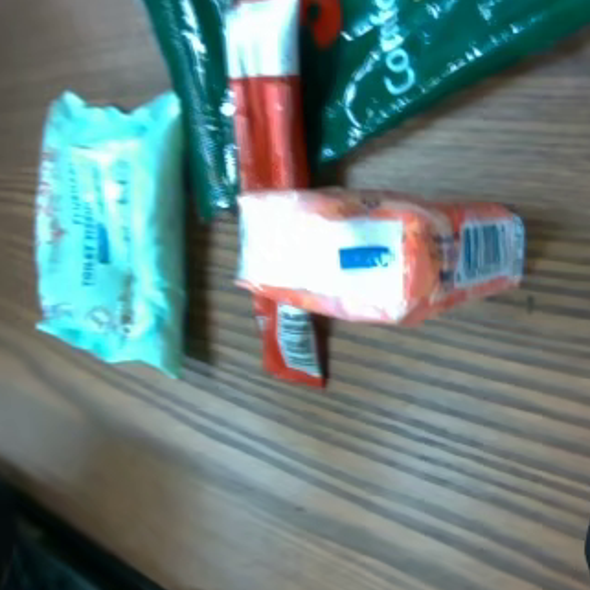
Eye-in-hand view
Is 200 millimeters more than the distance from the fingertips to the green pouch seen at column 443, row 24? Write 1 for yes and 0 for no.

1

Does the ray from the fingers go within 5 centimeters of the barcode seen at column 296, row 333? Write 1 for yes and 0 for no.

1

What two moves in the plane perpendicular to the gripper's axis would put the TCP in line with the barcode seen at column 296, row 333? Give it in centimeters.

left: 0.2 centimeters, down: 3.8 centimeters

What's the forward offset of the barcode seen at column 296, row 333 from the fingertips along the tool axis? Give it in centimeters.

13.3 centimeters

